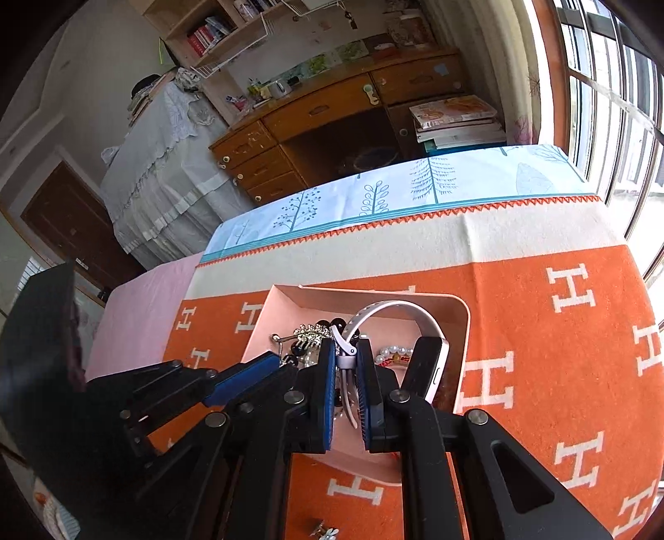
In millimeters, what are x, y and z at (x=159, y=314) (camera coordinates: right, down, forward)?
(-637, 101, 716)

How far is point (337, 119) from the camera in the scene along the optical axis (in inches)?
34.15

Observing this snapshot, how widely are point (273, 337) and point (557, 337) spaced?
25.1 centimetres

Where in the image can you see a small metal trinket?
(324, 531)

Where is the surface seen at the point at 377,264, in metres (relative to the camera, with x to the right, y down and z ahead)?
(0.036, -0.022, 0.263)

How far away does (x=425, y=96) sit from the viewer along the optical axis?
71.6 cm

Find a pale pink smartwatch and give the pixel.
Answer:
(427, 370)

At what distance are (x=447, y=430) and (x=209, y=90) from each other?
1615 millimetres

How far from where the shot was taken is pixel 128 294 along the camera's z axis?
1042mm

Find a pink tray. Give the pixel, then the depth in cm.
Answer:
(462, 315), 15.8 cm

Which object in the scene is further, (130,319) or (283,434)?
(130,319)

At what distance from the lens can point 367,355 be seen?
10.9cm

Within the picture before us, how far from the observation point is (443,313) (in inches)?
7.10

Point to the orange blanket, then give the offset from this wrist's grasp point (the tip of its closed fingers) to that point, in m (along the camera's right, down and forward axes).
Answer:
[540, 353], offset (0.151, 0.016, 0.019)

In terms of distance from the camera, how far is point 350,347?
0.12 metres

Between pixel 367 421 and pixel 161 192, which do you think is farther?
pixel 161 192

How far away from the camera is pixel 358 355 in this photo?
0.11m

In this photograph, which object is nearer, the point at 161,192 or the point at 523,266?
the point at 523,266

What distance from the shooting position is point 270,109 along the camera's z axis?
0.85 metres

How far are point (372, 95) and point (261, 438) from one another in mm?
1036

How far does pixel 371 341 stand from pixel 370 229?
138mm
